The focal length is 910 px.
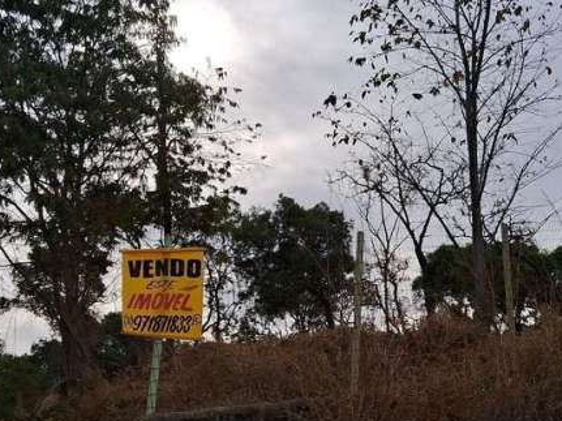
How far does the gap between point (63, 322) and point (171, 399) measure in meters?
8.31

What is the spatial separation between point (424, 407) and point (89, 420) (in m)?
5.78

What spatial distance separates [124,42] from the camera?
20.2 metres

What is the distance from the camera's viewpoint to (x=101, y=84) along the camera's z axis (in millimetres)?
19488

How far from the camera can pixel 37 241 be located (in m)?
19.5

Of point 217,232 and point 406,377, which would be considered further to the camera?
point 217,232

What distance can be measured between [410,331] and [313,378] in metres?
2.41

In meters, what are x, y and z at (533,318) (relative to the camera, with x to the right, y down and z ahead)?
(2.84, 1.22, 10.15)

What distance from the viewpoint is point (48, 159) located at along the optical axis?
18408 millimetres

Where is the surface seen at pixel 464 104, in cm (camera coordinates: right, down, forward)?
(306, -175, 1517)

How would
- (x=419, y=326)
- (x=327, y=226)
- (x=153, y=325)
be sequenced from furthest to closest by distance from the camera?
(x=327, y=226) → (x=419, y=326) → (x=153, y=325)

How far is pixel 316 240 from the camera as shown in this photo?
27650mm

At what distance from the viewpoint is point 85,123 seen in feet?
62.6

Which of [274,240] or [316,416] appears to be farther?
[274,240]

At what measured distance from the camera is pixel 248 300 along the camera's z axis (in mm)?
27852

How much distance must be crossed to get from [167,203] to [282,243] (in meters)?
9.15

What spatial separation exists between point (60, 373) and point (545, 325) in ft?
44.6

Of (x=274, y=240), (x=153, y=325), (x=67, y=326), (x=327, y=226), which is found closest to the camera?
(x=153, y=325)

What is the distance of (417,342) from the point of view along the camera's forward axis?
1148 cm

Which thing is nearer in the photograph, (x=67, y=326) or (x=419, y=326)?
(x=419, y=326)

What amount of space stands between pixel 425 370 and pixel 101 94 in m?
11.8

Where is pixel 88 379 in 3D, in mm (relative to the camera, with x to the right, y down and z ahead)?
(-3330, 2924, 15498)

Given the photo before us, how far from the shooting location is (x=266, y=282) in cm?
2777
